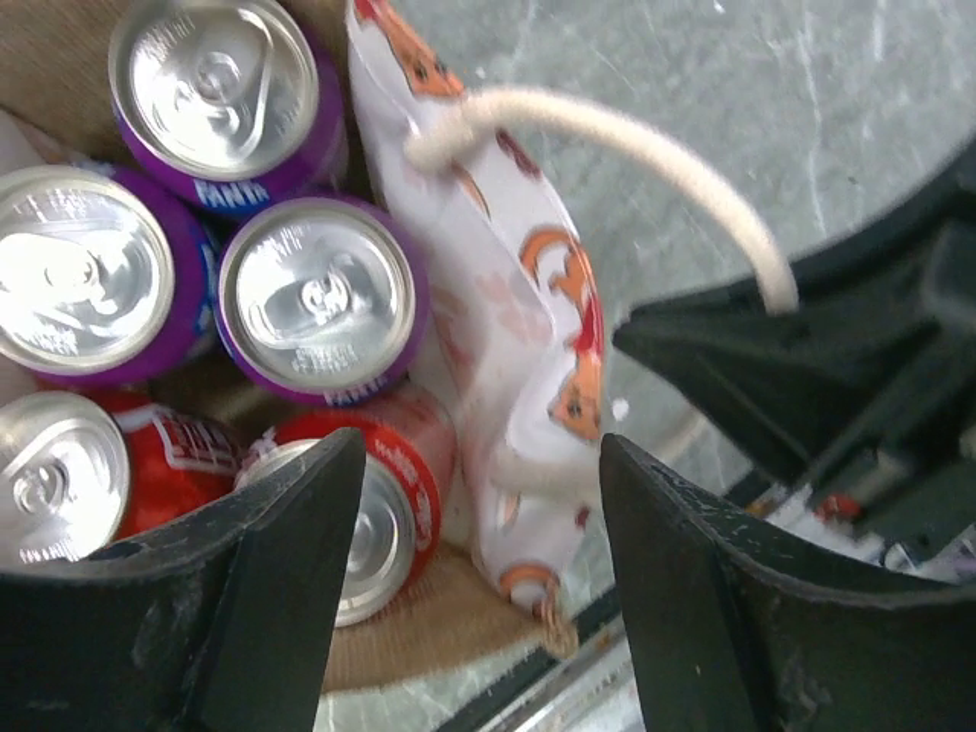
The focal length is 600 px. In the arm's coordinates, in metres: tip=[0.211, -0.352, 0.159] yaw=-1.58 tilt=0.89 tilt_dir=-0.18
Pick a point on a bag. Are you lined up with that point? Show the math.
Bag: pixel (526, 415)
Where the gripper would land if lowered vertically: (452, 420)
Gap right in the picture ≈ 0.017 m
Gap up in the picture ≈ 0.005 m
Picture right, in the arm's axes = (cos(yaw), sin(yaw)) = (cos(-1.58), sin(-1.58)) = (-0.009, -1.000)
Picture up, in the arm's axes = (-sin(yaw), cos(yaw)) = (1.000, -0.009)
Move = gap right · picture right + gap up · picture up = 0.017 · (-0.009, -1.000) + 0.005 · (1.000, -0.009) = (0.005, -0.017) m
Target = tip + move = (0.211, -0.352) + (0.005, -0.017) = (0.216, -0.369) m
Length of the move = √(0.005² + (-0.017)²) = 0.018 m
Lined up (within 0.02 m)? 0.018 < 0.02, so yes
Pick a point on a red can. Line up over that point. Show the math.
Red can: pixel (404, 426)
Where the gripper would land if lowered vertically: (452, 420)
Gap right in the picture ≈ -0.020 m
Gap up in the picture ≈ 0.001 m
Picture right, in the arm's axes = (cos(yaw), sin(yaw)) = (cos(-1.58), sin(-1.58)) = (-0.009, -1.000)
Picture up, in the arm's axes = (-sin(yaw), cos(yaw)) = (1.000, -0.009)
Move = gap right · picture right + gap up · picture up = -0.020 · (-0.009, -1.000) + 0.001 · (1.000, -0.009) = (0.001, 0.020) m
Target = tip + move = (0.211, -0.352) + (0.001, 0.020) = (0.212, -0.332) m
Length of the move = √(0.001² + 0.020²) = 0.02002 m
Lined up before the move (within 0.02 m)? 0.02002 ≥ 0.02, so no
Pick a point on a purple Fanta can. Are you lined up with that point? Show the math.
Purple Fanta can: pixel (224, 95)
Where the gripper would land if lowered vertically: (452, 420)
Gap right in the picture ≈ -0.069 m
Gap up in the picture ≈ 0.093 m
Picture right, in the arm's axes = (cos(yaw), sin(yaw)) = (cos(-1.58), sin(-1.58)) = (-0.009, -1.000)
Picture up, in the arm's axes = (-sin(yaw), cos(yaw)) = (1.000, -0.009)
Move = gap right · picture right + gap up · picture up = -0.069 · (-0.009, -1.000) + 0.093 · (1.000, -0.009) = (0.094, 0.068) m
Target = tip + move = (0.211, -0.352) + (0.094, 0.068) = (0.305, -0.284) m
Length of the move = √(0.094² + 0.068²) = 0.116 m
Lined up (within 0.02 m)? 0.116 ≥ 0.02, so no
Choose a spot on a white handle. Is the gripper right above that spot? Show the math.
White handle: pixel (473, 121)
Where the gripper would land if lowered vertically: (452, 420)
Gap right in the picture ≈ -0.004 m
Gap up in the picture ≈ 0.082 m
Picture right, in the arm's axes = (cos(yaw), sin(yaw)) = (cos(-1.58), sin(-1.58)) = (-0.009, -1.000)
Picture up, in the arm's axes = (-sin(yaw), cos(yaw)) = (1.000, -0.009)
Move = gap right · picture right + gap up · picture up = -0.004 · (-0.009, -1.000) + 0.082 · (1.000, -0.009) = (0.082, 0.003) m
Target = tip + move = (0.211, -0.352) + (0.082, 0.003) = (0.293, -0.349) m
Length of the move = √(0.082² + 0.003²) = 0.082 m
Lined up (within 0.02 m)? 0.082 ≥ 0.02, so no
